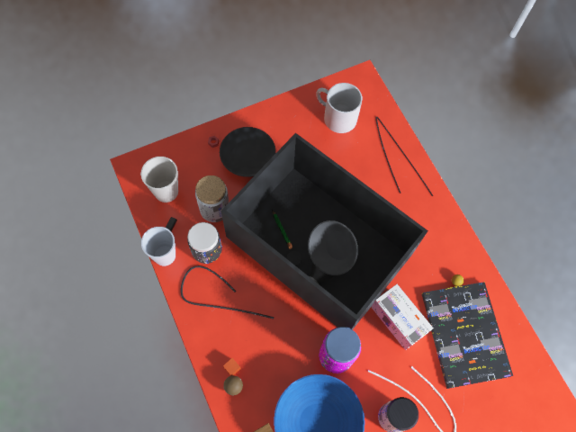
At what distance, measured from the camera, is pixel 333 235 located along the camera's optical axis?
144.6 centimetres

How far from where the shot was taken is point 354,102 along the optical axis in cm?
164.2

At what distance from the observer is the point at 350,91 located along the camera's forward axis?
1.614 m

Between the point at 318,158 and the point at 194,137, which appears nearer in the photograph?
the point at 318,158

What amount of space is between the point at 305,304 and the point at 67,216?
4.599 feet

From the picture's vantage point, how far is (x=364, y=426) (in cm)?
131.8

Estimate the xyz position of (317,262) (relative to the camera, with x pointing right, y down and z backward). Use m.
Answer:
(0.068, 0.108, -1.447)

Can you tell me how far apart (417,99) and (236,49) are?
844 millimetres

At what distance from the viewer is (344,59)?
2822 mm

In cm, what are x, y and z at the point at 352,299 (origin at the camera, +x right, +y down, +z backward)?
(15.3, 19.8, -148.4)

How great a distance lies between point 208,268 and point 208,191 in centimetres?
19.3

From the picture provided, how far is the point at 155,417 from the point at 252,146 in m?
1.152

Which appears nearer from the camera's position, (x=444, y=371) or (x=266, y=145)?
(x=444, y=371)

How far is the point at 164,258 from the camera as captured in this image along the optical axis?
143.4 cm

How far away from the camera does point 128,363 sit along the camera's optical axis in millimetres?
2300

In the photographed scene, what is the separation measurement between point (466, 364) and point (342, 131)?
66.1 centimetres

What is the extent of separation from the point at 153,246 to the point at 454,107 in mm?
1728

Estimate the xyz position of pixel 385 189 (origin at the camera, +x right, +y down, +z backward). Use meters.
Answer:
(0.250, -0.068, -1.596)

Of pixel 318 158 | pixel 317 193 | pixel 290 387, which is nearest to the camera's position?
pixel 290 387

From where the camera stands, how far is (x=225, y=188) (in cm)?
144.9

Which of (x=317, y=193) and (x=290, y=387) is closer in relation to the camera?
(x=290, y=387)

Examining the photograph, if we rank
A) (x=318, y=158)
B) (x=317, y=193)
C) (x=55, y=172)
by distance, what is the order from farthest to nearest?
(x=55, y=172)
(x=317, y=193)
(x=318, y=158)

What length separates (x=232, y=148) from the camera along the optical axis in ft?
5.319
